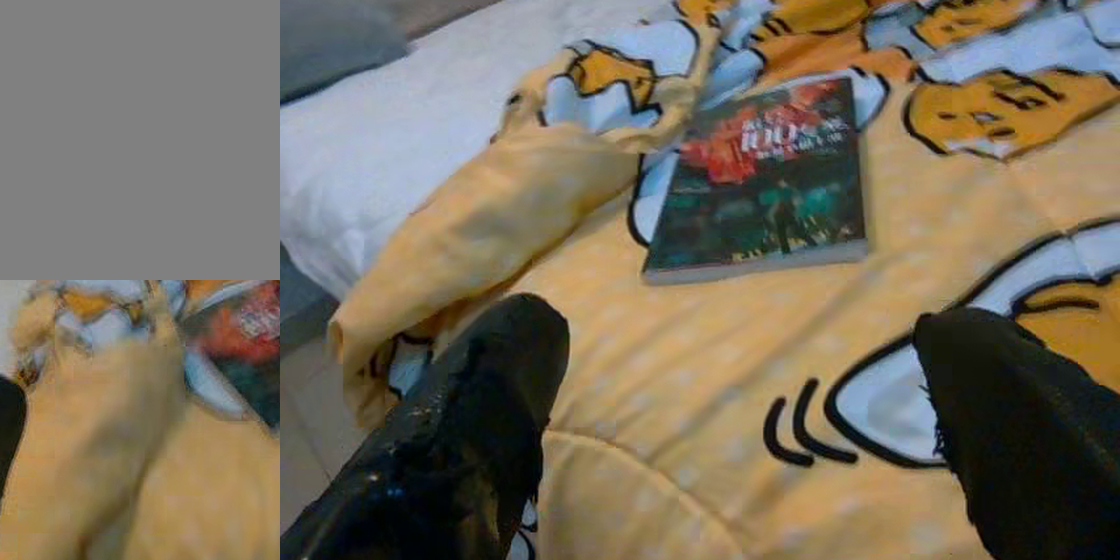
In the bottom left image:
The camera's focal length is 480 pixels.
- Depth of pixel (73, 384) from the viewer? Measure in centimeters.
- Around 38.2 centimeters
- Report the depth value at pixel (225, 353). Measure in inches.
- Around 17.9 inches
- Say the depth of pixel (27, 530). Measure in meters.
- Around 0.320 meters
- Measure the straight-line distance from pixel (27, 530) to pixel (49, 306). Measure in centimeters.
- Around 24.8 centimeters
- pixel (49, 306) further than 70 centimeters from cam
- No
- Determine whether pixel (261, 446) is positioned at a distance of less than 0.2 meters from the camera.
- No
